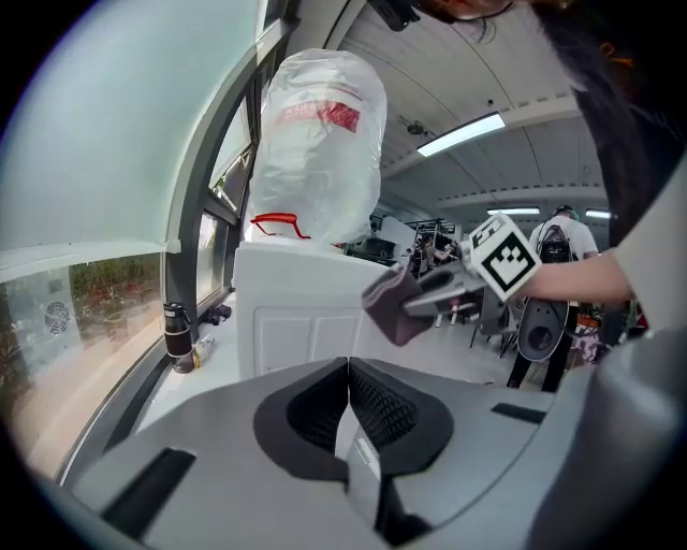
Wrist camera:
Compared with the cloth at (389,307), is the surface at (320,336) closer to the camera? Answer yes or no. No.
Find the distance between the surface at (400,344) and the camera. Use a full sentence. The distance from the camera to the surface at (400,344) is 22.3 centimeters.
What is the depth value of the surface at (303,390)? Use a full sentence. In camera coordinates, the surface at (303,390) has a depth of 6.3 centimeters.
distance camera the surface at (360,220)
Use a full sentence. Relative to the camera, the surface at (360,220) sits at a depth of 32.2 centimeters.
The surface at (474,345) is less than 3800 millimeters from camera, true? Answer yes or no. Yes.
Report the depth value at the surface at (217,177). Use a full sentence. The surface at (217,177) sits 107.1 centimeters from the camera.
